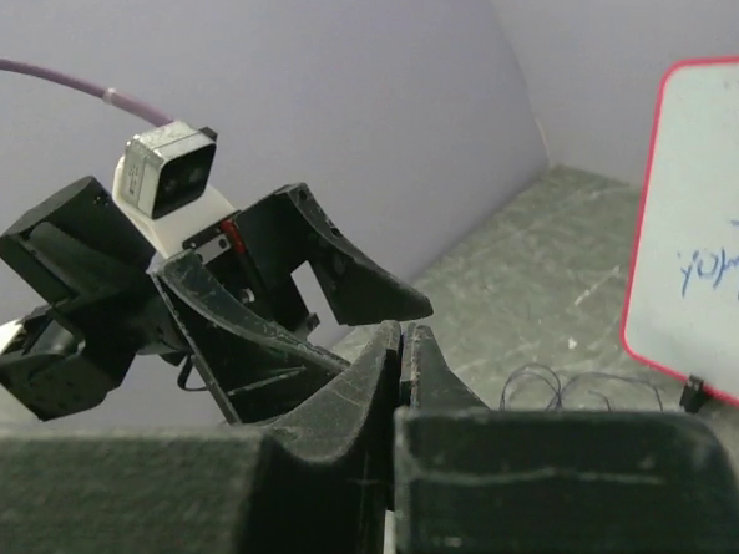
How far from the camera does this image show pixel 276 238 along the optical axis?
35.0 centimetres

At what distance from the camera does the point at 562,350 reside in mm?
634

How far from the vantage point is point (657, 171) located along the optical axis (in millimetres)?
501

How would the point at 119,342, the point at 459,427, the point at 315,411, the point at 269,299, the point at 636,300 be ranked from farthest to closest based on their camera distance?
the point at 636,300
the point at 119,342
the point at 269,299
the point at 315,411
the point at 459,427

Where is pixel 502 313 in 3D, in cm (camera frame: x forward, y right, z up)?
(73.5, 18.6, -5.0)

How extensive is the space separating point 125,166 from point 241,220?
69mm

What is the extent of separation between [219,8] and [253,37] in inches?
1.98

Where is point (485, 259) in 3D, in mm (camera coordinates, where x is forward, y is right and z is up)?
(844, 185, 28)

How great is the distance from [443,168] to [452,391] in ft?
2.689

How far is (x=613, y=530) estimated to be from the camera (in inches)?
1.10

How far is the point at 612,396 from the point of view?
0.554m

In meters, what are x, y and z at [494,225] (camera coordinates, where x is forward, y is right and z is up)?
(0.895, 0.211, 0.086)

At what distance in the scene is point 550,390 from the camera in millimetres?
603

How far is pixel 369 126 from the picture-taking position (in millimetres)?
808

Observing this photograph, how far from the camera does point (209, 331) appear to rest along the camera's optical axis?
28.1cm

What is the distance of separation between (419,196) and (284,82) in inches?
10.72

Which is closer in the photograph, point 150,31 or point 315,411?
point 315,411

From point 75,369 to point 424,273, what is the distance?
61.1 cm

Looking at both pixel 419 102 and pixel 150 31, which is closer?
pixel 150 31

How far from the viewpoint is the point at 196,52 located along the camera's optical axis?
691 mm

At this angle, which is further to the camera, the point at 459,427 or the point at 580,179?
the point at 580,179

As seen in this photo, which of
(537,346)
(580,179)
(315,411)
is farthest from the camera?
(580,179)

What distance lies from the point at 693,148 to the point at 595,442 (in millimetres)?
535
